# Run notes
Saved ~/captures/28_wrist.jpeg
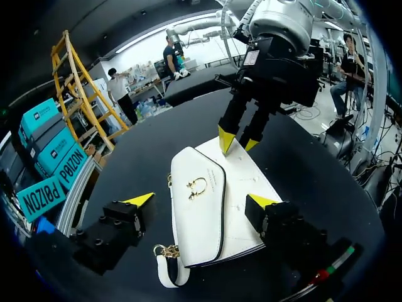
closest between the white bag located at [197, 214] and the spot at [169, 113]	the white bag located at [197, 214]
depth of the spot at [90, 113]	38.6 inches
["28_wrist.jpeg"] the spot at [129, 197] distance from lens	11.4 inches
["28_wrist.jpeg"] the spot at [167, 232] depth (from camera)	7.7 inches
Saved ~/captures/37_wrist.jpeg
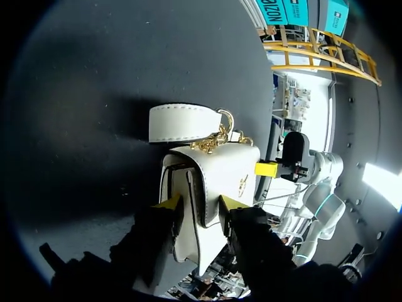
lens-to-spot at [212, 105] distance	6.2 inches
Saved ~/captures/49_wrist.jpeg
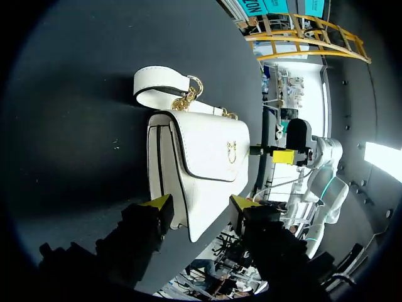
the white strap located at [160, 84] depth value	3.8 inches
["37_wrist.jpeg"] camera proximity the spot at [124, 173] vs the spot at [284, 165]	the spot at [124, 173]
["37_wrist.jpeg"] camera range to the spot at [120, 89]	2.7 inches
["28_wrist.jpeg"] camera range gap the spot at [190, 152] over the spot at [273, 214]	7.1 inches
